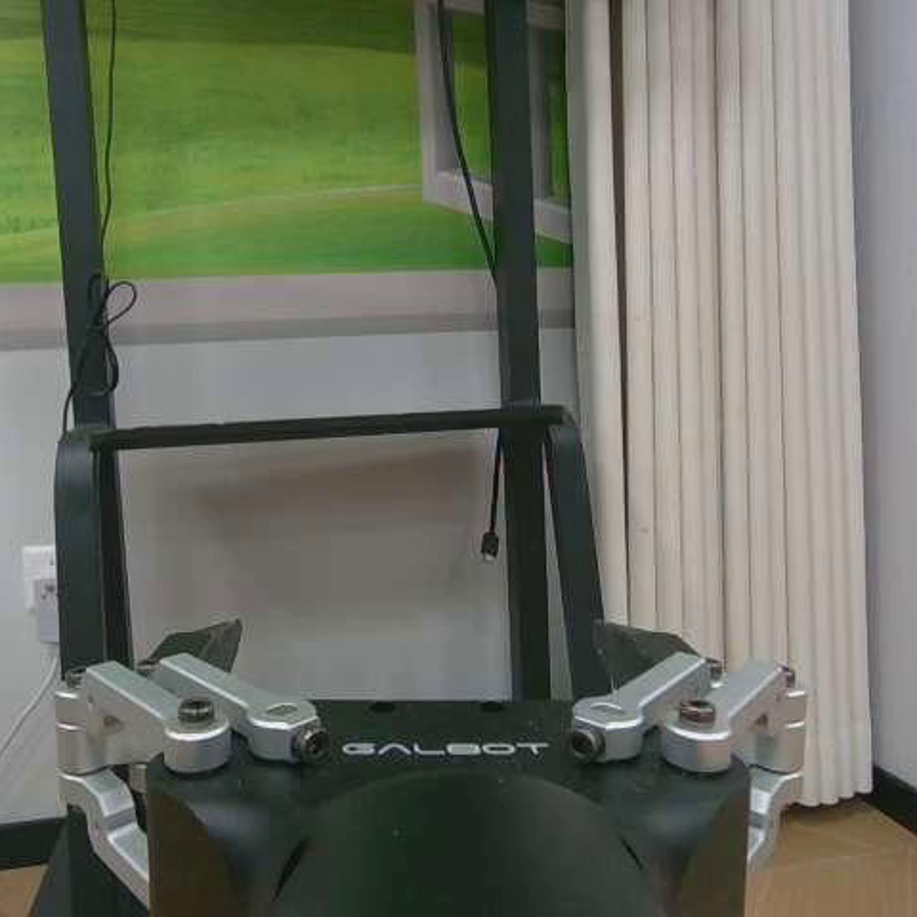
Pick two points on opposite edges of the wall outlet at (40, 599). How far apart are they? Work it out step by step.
Physical span ≈ 12.2 cm
Opposite edges: (38, 547), (43, 641)
Apparent span = sqrt((43 - 38)^2 + (641 - 547)^2) = 94 px
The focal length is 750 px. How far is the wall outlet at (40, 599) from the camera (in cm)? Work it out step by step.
Depth = focal length * physical span / apparent span = 750 * 12.2 / 94 = 97.3 cm
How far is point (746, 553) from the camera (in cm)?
98.7
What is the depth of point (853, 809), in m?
1.056
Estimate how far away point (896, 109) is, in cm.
93.2
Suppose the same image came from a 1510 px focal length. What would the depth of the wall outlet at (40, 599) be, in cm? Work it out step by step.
Depth = focal length * physical span / apparent span = 1510 * 12.2 / 94 = 196.0 cm
